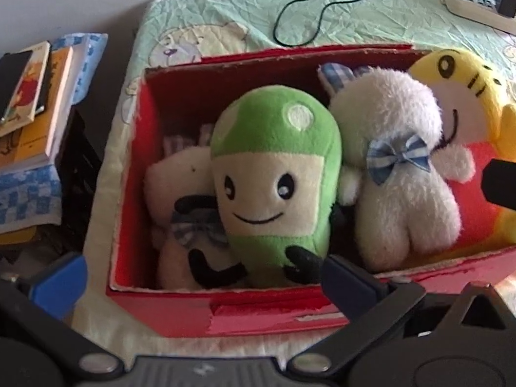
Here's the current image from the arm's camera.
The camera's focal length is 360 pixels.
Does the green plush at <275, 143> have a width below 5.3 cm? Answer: No
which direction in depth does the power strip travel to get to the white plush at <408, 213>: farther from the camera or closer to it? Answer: Closer
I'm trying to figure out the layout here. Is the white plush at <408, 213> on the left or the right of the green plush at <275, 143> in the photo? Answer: Right
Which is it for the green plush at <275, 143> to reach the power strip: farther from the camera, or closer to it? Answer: Farther
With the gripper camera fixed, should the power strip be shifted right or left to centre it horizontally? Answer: Left
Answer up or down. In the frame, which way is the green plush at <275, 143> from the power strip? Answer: Down
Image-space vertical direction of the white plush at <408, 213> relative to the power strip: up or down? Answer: Down
